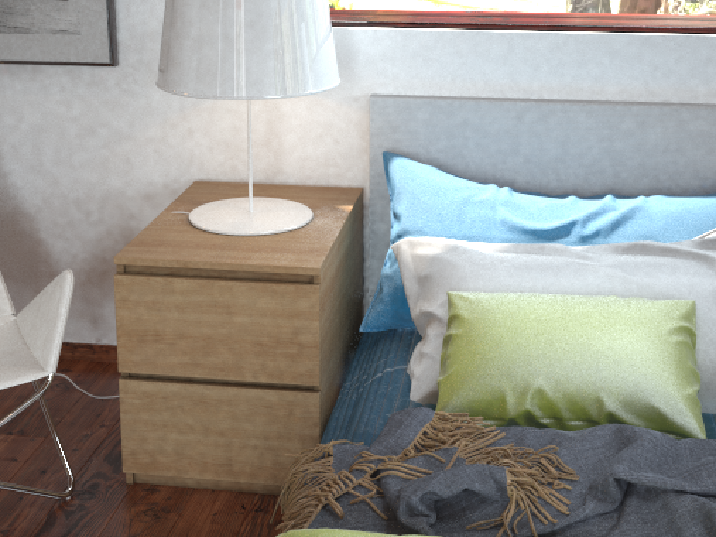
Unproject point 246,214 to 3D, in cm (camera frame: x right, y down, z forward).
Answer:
(-25, -12, 275)

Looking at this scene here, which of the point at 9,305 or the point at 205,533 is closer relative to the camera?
the point at 205,533

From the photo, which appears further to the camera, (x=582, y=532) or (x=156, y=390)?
(x=156, y=390)

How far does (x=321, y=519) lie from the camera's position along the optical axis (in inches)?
77.9

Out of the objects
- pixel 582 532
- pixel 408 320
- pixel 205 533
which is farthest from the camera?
pixel 408 320

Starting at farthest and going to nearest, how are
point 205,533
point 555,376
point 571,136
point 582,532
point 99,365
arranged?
point 99,365 → point 571,136 → point 205,533 → point 555,376 → point 582,532

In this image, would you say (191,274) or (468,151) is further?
(468,151)

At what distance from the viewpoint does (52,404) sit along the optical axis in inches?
120

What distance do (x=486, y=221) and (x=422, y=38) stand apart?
19.8 inches

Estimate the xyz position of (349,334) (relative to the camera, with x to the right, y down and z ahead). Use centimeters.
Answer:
(-2, 15, 291)

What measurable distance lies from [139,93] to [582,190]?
1115mm

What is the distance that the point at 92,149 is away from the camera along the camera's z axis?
3117mm

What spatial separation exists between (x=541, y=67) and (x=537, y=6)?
0.19 m

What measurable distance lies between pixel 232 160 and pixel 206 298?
2.15 feet

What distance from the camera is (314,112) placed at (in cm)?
300

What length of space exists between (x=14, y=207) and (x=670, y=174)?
1.66m

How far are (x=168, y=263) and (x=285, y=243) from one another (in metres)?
0.26

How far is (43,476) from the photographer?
2.72 meters

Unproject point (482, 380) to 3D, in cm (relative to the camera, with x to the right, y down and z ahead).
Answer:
(22, 20, 223)

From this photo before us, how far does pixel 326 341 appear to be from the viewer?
259cm

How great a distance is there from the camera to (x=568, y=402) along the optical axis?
2.20 meters

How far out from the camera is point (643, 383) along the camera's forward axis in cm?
219

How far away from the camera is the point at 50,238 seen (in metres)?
3.22
